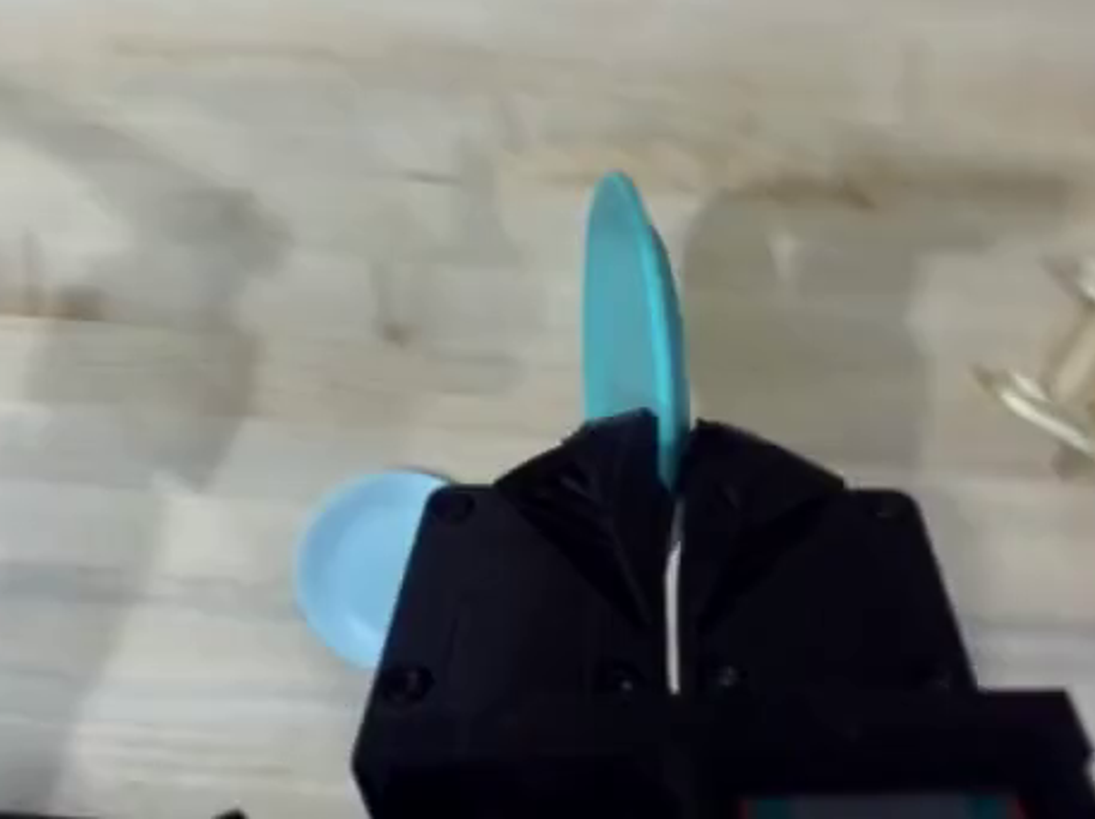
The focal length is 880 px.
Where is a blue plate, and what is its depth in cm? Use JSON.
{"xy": [360, 535], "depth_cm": 47.3}
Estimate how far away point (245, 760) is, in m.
0.49
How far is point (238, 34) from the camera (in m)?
0.46
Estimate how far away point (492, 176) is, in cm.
45.7
